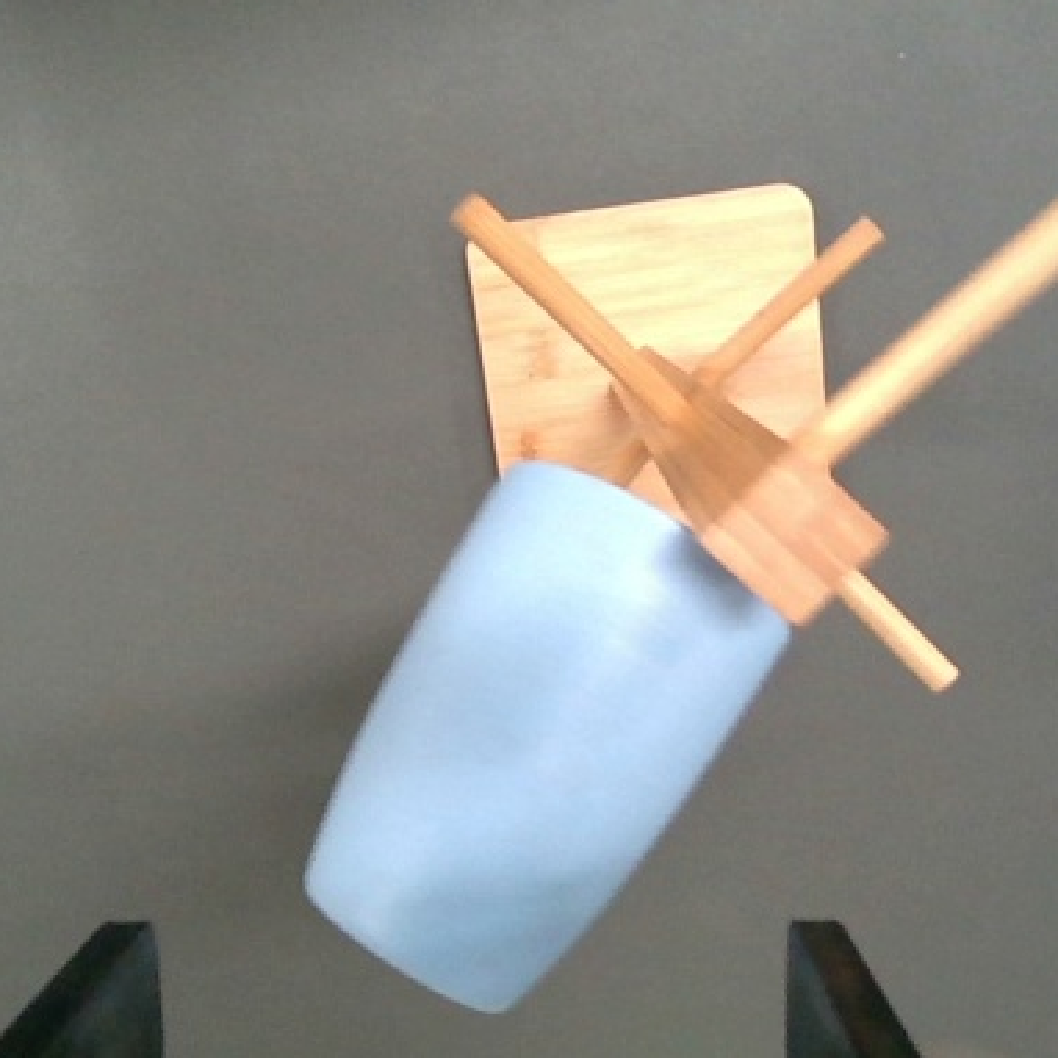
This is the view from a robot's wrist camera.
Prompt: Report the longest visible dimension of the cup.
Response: It comes to about 11.1 cm.

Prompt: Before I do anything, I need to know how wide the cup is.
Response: I'd say 7.0 cm.

